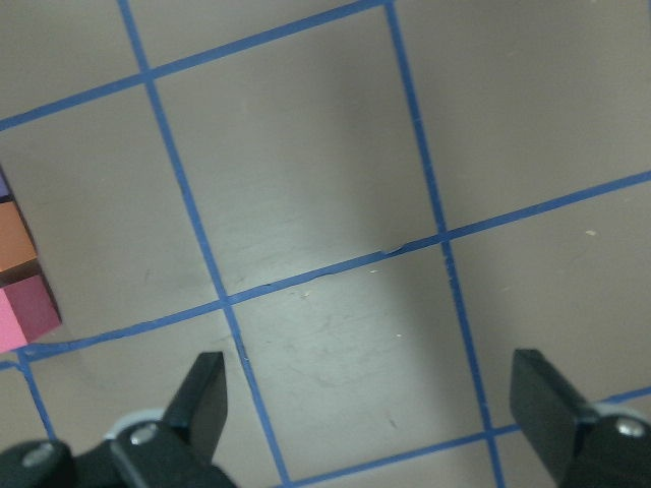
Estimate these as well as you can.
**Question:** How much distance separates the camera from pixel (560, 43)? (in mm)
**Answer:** Looks like 461mm.

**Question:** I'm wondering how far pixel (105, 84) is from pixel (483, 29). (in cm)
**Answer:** Approximately 37.3cm.

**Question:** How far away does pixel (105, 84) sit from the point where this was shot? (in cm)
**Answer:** Looks like 46.8cm.

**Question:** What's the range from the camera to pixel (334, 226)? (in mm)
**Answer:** I'd say 497mm.

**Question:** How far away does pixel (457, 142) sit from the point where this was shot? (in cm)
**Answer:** 48.0cm from the camera.

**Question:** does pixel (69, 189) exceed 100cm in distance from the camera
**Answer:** no

